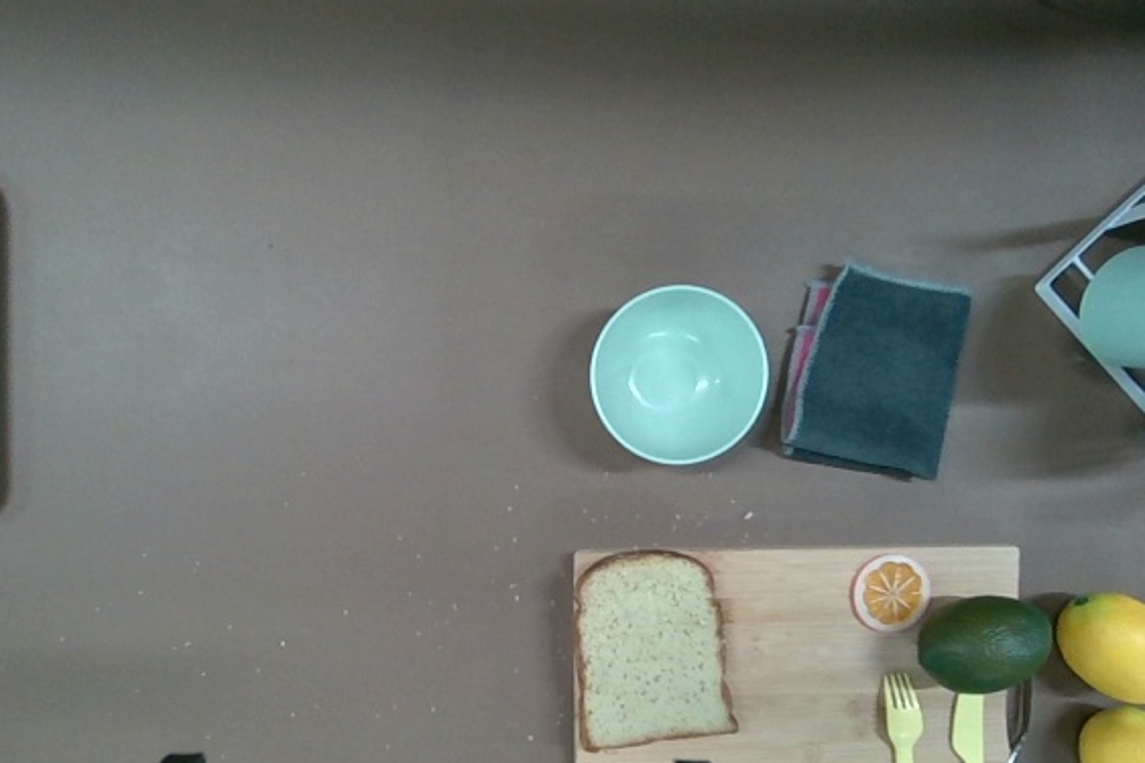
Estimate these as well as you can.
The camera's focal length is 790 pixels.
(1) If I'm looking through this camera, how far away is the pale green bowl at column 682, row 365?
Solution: ~0.564 m
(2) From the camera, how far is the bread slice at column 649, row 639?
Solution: ~0.583 m
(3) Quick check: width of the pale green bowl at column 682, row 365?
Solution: ~0.118 m
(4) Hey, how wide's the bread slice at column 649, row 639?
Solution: ~0.108 m
